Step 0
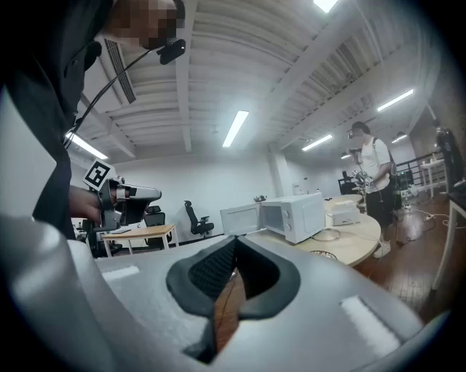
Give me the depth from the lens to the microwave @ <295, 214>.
approx. 1.7 feet
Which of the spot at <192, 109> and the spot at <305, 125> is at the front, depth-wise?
the spot at <192, 109>
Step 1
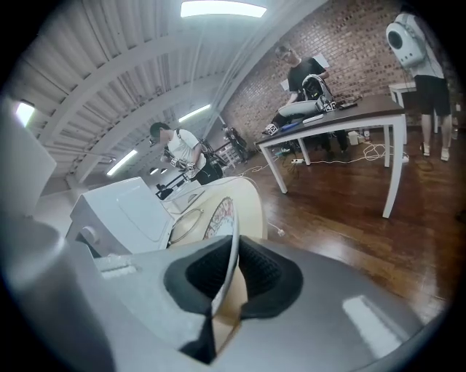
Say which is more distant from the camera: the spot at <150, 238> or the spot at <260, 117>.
the spot at <260, 117>
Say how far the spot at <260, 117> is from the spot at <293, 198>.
approx. 9.2 feet
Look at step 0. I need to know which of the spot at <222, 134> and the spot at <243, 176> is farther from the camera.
the spot at <243, 176>
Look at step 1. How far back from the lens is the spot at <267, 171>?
approx. 6.9 feet
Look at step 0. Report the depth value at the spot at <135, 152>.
approx. 8.3 feet
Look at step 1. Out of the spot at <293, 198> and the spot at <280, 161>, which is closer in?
the spot at <293, 198>
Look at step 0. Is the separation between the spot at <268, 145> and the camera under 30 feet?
yes
